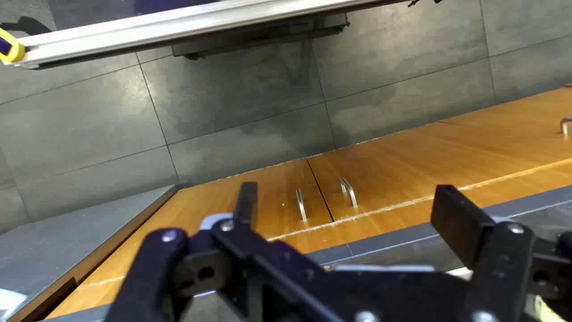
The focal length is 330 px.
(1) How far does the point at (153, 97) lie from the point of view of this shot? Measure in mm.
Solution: roughly 1190 millimeters
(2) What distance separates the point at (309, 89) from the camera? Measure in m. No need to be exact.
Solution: roughly 1.19 meters
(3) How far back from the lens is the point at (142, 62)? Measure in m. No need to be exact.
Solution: roughly 1.17 meters
